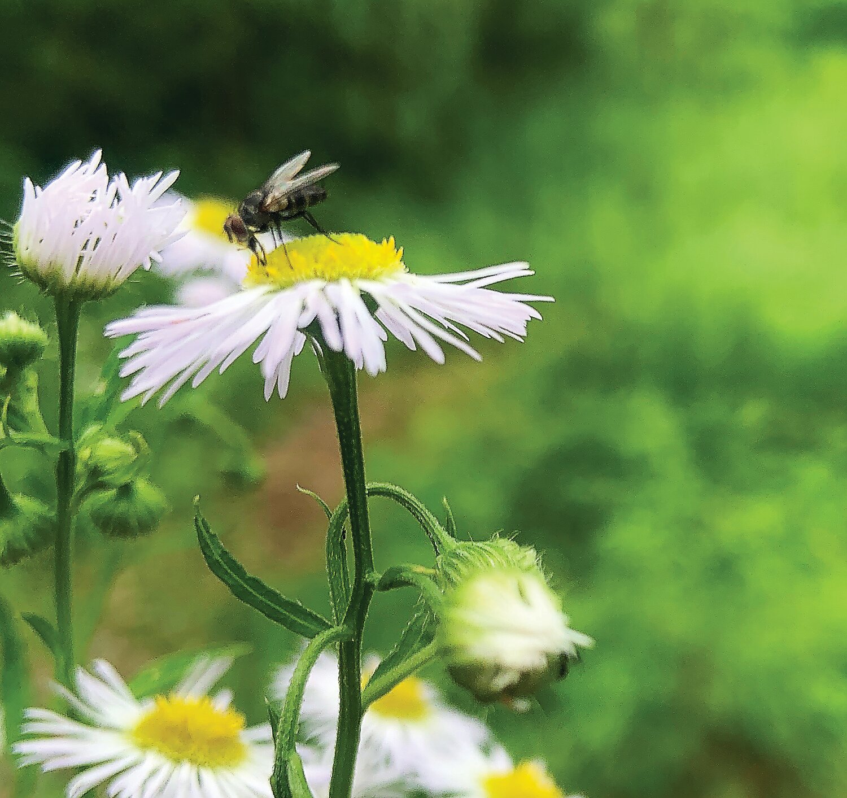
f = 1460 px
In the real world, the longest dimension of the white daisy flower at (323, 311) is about 2.1 centimetres.
